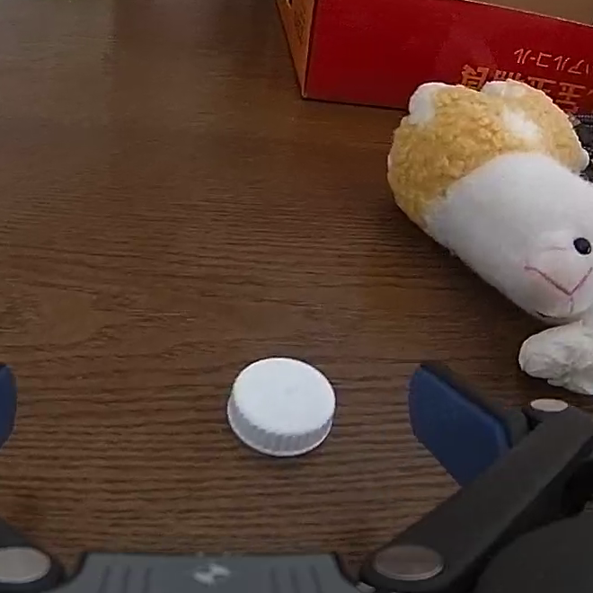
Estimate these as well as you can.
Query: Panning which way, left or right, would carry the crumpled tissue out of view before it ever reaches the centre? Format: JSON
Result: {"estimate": "left"}
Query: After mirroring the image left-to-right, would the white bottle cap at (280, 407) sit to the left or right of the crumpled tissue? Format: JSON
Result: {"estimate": "right"}
